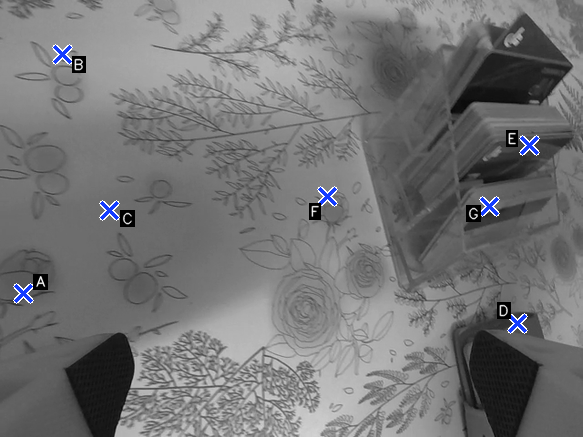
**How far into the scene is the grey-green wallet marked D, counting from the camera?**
about 8.9 inches

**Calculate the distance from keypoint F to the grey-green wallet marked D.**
about 6.0 inches

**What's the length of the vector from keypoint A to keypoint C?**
about 1.6 inches

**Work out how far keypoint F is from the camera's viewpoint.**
about 7.7 inches

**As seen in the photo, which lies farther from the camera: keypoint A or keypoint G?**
keypoint G

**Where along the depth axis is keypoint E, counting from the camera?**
about 7.3 inches

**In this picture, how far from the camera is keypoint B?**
about 5.7 inches

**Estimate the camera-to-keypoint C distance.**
about 5.6 inches

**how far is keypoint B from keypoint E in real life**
about 8.9 inches

